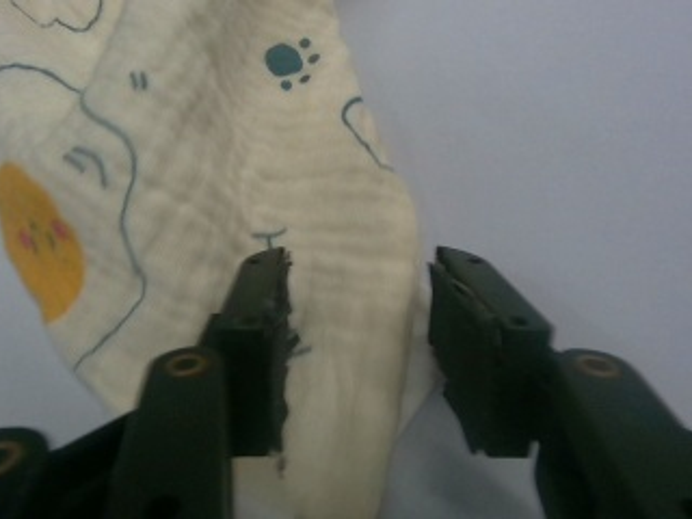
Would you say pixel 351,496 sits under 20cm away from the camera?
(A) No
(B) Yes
B
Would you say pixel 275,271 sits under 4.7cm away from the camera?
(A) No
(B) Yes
A
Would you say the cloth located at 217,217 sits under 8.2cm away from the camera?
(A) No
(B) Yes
A
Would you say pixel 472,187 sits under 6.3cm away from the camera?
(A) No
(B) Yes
A
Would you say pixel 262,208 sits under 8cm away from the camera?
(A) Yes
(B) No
B
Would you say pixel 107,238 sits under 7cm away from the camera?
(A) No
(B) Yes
A
